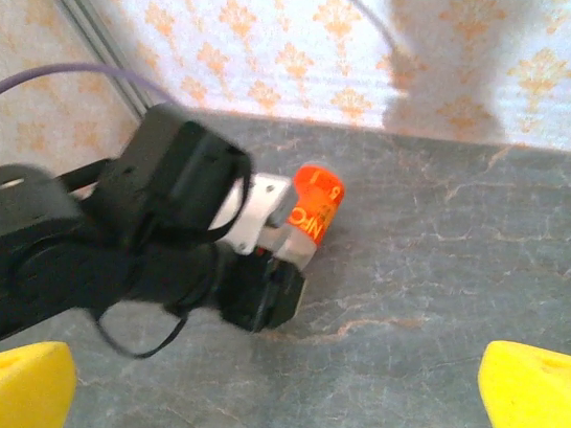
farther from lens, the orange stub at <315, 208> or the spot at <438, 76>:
The spot at <438, 76>.
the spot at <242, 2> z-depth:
50.7 centimeters.
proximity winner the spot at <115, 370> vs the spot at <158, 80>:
The spot at <115, 370>.
